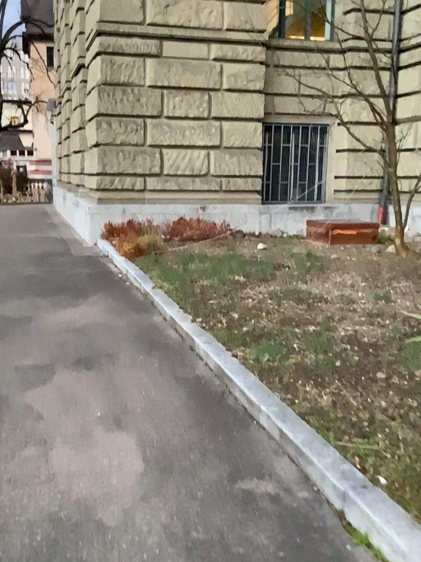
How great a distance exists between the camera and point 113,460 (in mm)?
3167

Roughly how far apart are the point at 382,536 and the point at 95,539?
3.56 feet

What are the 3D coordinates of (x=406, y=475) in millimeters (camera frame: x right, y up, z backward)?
(874, -865, -2915)

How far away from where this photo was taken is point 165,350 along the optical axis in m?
4.95

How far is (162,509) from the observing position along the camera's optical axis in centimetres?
273

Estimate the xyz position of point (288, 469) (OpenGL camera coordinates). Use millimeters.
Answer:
(369, -897, -3103)

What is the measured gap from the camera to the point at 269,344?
15.5ft

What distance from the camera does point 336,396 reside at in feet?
12.5

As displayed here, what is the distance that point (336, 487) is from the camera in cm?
276

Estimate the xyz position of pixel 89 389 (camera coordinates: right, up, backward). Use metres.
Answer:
(-0.77, -0.70, -4.11)

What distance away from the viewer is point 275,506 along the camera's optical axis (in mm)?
2775

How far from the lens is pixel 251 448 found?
3.34m

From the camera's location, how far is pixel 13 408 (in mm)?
3791
